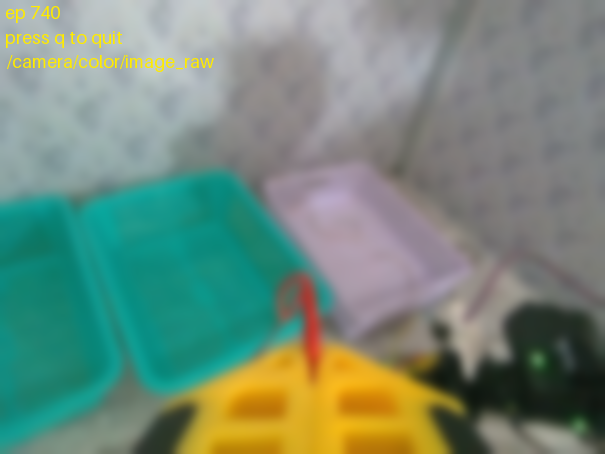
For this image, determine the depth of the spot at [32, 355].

49.8 cm

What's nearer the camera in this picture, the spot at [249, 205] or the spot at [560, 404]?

the spot at [560, 404]

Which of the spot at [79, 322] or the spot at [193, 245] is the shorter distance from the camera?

the spot at [79, 322]

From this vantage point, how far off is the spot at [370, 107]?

83.1 cm

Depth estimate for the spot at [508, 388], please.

36.7 cm

